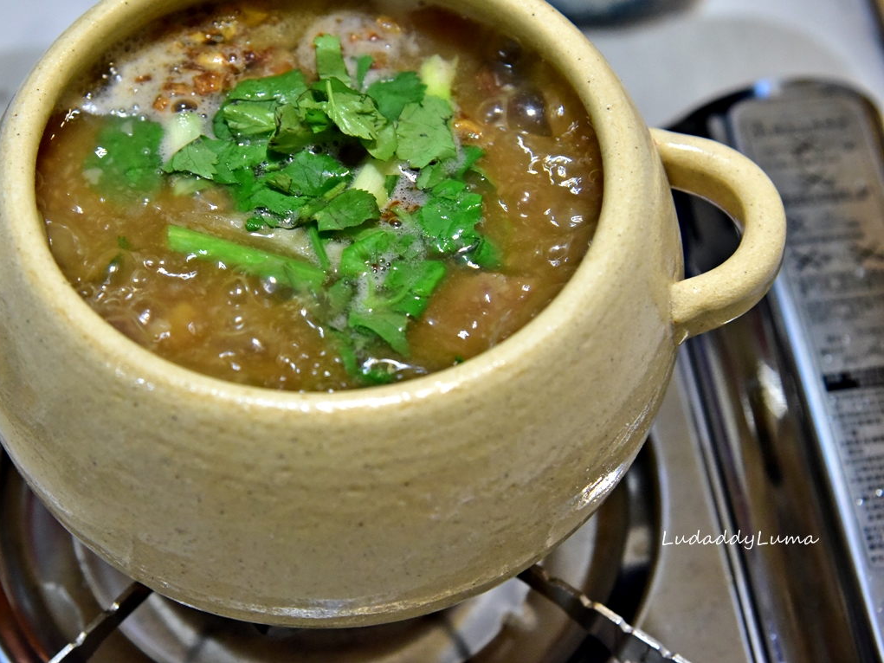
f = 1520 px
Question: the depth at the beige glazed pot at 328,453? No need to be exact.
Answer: 34 cm

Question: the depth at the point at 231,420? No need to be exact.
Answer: 34 cm

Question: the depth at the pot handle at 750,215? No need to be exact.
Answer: 40 cm

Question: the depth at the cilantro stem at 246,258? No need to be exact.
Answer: 40 cm

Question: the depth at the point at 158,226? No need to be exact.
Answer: 40 cm

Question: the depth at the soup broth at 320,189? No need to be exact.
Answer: 41 cm

